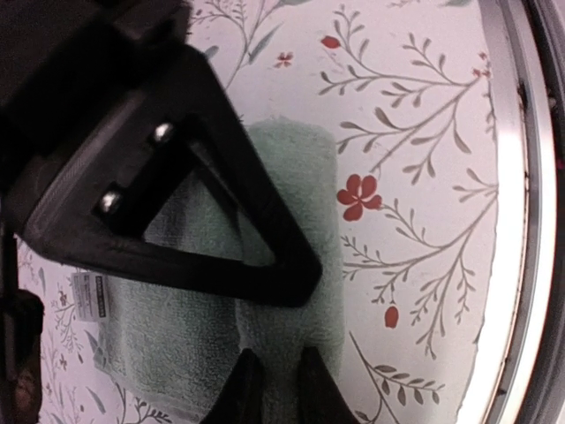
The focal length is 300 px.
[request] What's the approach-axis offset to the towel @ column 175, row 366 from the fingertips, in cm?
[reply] Around 2.1 cm
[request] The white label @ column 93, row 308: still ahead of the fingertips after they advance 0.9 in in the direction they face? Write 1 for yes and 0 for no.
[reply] 1
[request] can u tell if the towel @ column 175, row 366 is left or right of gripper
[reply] Left
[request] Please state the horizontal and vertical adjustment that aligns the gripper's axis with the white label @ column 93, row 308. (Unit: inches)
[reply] Left 4.4 in and down 1.2 in
